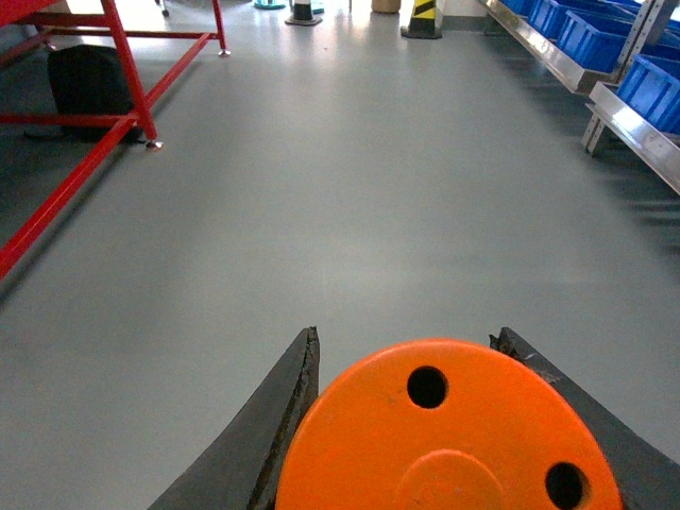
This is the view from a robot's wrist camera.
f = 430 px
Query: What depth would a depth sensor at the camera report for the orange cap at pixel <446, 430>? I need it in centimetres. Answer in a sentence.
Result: Its depth is about 6.2cm.
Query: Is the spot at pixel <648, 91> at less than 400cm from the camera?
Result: yes
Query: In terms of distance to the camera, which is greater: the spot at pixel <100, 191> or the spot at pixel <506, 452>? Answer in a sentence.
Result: The more distant is the spot at pixel <100, 191>.
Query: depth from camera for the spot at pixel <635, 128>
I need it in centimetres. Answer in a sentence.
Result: The spot at pixel <635, 128> sits about 156.3cm away.
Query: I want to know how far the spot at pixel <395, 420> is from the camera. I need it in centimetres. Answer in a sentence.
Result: I'd say 6.2cm.
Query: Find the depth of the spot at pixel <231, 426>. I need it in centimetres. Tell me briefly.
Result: Somewhere near 7.1cm.
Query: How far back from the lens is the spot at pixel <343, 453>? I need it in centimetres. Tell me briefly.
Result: About 6.0cm from the camera.
